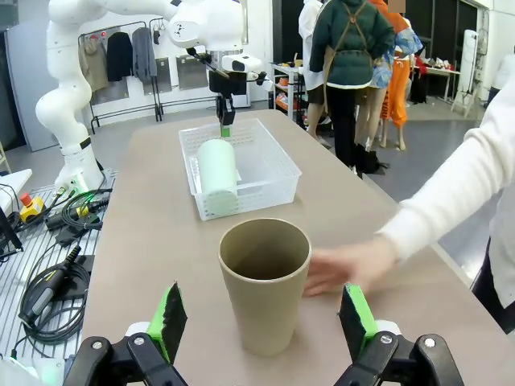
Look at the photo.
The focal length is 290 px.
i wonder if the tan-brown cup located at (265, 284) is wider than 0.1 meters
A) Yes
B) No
B
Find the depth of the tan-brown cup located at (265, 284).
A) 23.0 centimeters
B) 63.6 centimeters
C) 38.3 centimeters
A
